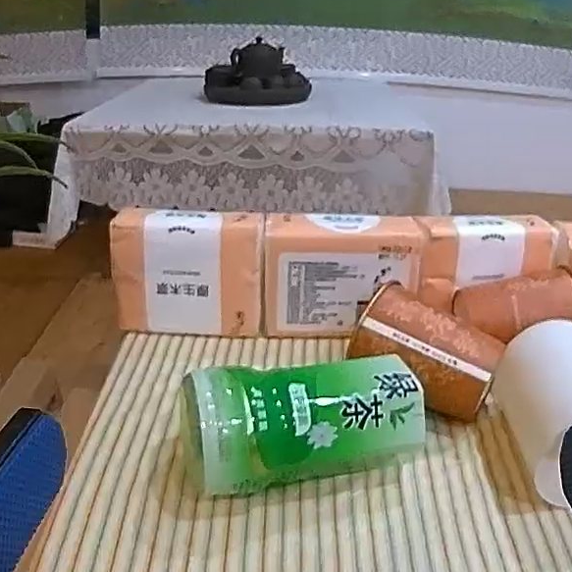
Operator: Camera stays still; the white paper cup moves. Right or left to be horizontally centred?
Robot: left
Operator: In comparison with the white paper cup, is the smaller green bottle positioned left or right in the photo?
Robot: left
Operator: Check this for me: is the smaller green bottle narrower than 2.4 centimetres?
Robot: no
